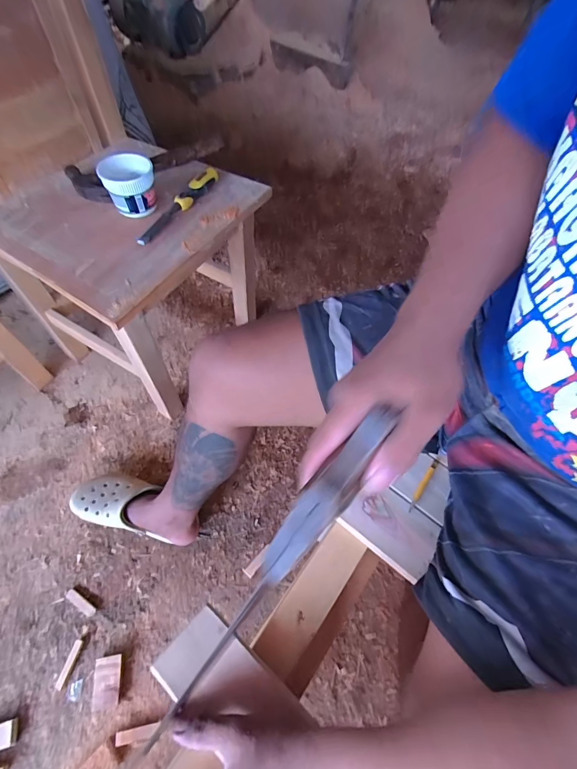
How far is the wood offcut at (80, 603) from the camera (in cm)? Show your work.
Edges: (66, 591), (93, 615)
Physical size ≈ 7.4 cm
Size in the image = √((93 - 66)² + (615 - 591)²) = 36 px
Focal length ≈ 350 px
Distance = focal length · physical size / size in the image = 350 · 7.4 / 36 = 71.9 cm
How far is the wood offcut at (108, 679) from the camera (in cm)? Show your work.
Edges: (108, 656), (104, 711)
Physical size ≈ 10.2 cm
Size in the image = √((108 - 104)² + (711 - 656)²) = 55 px
Distance = focal length · physical size / size in the image = 350 · 10.2 / 55 = 64.9 cm
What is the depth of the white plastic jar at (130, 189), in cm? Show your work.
Edges: (127, 152), (127, 218)
Physical size ≈ 12.3 cm
Size in the image = 218 - 152 = 66 px
Distance = focal length · physical size / size in the image = 350 · 12.3 / 66 = 65.2 cm
